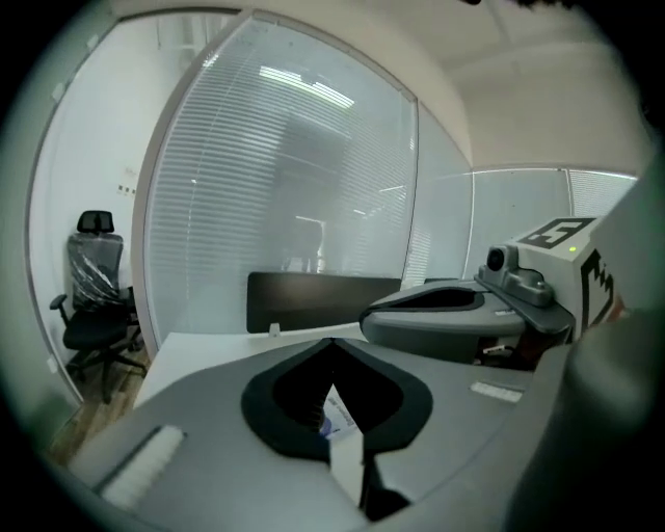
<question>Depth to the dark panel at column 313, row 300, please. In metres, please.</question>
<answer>It's roughly 0.614 m from the lens.</answer>
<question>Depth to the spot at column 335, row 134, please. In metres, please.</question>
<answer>It's roughly 0.561 m from the lens.</answer>
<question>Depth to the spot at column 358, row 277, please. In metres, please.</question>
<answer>It's roughly 0.714 m from the lens.</answer>
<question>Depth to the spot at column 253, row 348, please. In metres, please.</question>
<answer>It's roughly 0.457 m from the lens.</answer>
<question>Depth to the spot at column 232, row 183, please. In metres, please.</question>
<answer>It's roughly 0.434 m from the lens.</answer>
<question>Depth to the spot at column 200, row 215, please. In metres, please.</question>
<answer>It's roughly 0.405 m from the lens.</answer>
